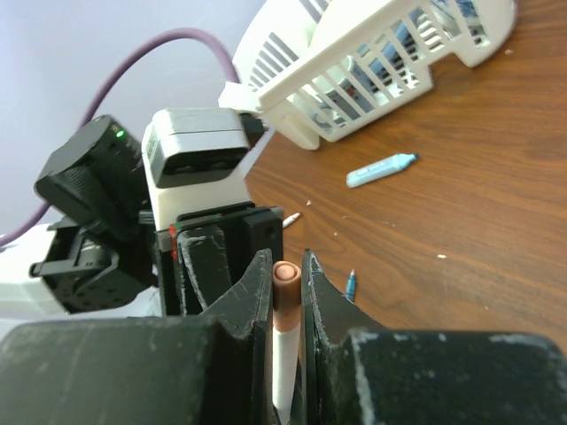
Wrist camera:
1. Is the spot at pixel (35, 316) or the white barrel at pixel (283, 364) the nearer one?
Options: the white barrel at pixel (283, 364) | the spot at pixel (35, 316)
the white barrel at pixel (283, 364)
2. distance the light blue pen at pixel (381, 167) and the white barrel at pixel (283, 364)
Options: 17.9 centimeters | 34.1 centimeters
34.1 centimeters
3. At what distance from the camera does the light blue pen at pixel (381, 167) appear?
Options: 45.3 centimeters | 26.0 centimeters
45.3 centimeters
